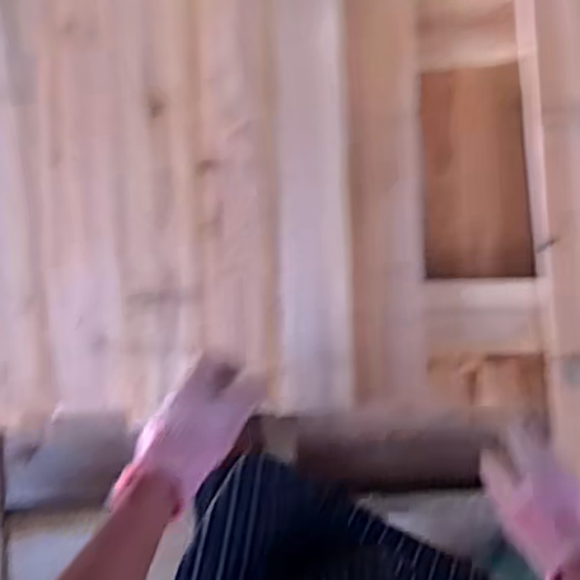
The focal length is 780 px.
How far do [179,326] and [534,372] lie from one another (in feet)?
1.32

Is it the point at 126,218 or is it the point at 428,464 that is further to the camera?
the point at 428,464

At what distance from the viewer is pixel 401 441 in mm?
1275

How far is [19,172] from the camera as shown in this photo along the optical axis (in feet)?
2.75

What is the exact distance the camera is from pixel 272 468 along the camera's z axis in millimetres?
836

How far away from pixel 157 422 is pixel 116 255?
256 mm

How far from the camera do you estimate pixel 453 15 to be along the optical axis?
916 mm

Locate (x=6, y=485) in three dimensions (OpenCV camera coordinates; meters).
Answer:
(-0.418, 0.288, 1.210)

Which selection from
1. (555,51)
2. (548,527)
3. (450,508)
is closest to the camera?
(548,527)

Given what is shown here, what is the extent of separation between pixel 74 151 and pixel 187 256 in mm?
162

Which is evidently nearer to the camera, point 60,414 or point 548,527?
point 548,527

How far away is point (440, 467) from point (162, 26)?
814mm

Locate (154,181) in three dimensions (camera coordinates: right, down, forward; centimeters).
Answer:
(-14.5, -11.7, 84.8)

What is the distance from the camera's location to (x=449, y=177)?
2.989 feet

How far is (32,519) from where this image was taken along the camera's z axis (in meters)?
1.25

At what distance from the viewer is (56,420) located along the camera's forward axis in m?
0.88

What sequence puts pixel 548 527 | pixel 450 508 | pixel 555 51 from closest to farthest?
pixel 548 527
pixel 555 51
pixel 450 508

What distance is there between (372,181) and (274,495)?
346 millimetres

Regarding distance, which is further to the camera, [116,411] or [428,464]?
[428,464]

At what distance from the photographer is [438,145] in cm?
90.8

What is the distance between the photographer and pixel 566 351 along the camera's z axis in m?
0.87

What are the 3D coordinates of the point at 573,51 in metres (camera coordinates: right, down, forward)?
(0.314, -0.264, 0.840)

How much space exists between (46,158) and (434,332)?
18.46 inches
